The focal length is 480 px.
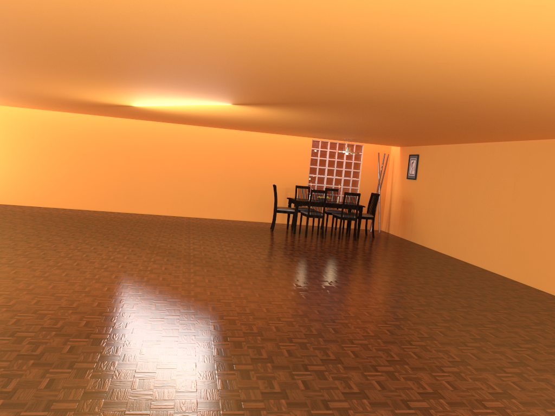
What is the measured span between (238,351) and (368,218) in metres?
6.03

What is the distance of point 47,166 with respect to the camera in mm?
8687

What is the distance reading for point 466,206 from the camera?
277 inches

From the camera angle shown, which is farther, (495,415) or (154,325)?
(154,325)

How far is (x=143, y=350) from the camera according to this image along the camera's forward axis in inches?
109

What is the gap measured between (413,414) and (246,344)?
3.62ft

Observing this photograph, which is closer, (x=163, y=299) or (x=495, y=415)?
(x=495, y=415)

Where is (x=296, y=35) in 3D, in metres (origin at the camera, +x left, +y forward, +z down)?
(-0.08, 2.14, -0.77)

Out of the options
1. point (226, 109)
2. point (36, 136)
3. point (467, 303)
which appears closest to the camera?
point (467, 303)

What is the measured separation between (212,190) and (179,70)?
6.03m

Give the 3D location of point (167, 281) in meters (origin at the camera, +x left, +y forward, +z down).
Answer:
(1.00, 4.34, 0.67)

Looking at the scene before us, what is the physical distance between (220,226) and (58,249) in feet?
11.2

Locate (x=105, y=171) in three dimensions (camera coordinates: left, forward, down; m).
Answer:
(3.17, 8.87, -0.67)

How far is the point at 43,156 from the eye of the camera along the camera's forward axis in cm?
865

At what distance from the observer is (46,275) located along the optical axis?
13.7 ft

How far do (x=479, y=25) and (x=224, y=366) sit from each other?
207 centimetres

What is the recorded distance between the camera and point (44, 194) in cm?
872

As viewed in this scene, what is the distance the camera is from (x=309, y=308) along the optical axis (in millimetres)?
3919

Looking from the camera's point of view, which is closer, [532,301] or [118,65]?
[118,65]

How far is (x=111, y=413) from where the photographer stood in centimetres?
208

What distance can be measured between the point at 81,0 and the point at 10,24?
74cm

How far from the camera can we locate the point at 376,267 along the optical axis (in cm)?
593

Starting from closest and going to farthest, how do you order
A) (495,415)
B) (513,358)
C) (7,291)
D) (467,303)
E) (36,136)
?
(495,415) < (513,358) < (7,291) < (467,303) < (36,136)
